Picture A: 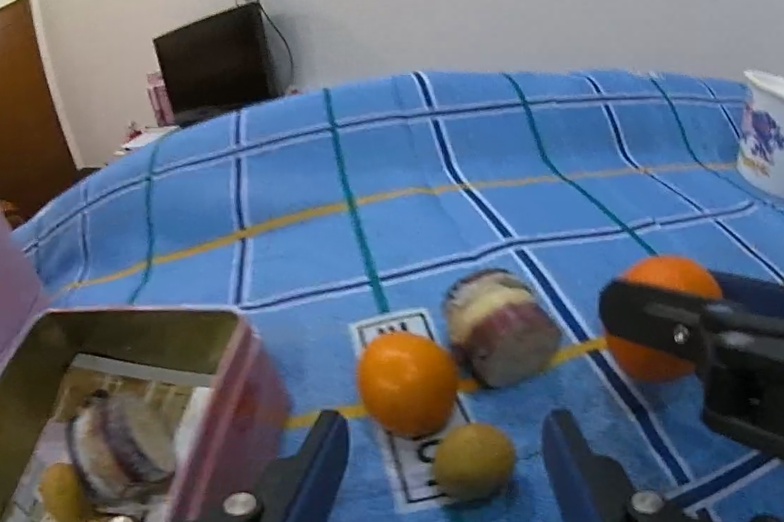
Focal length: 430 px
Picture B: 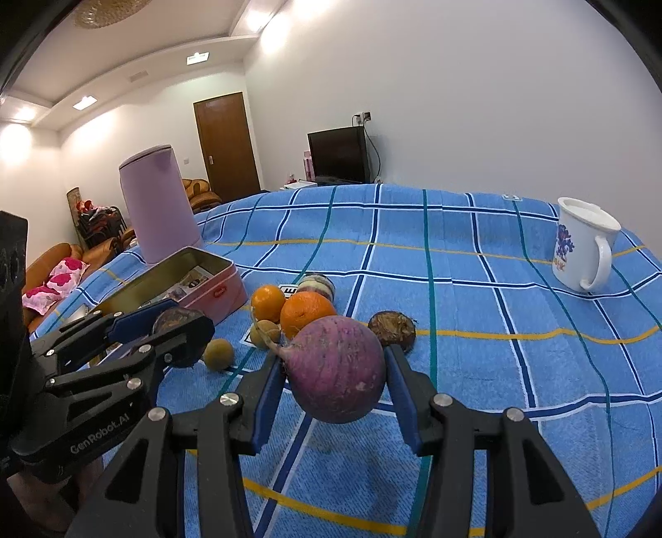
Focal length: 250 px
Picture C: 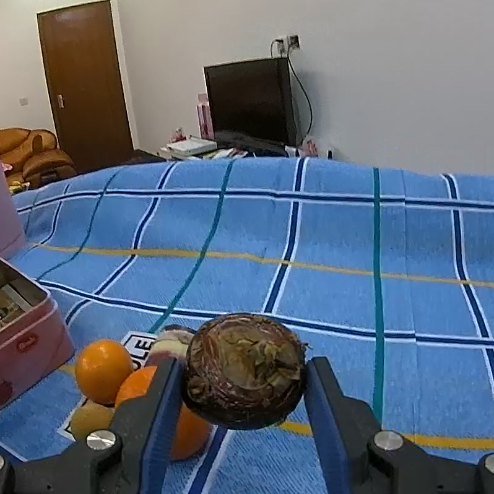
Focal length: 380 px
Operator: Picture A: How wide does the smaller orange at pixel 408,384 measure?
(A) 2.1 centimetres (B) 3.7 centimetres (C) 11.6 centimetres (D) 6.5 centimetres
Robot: (B)
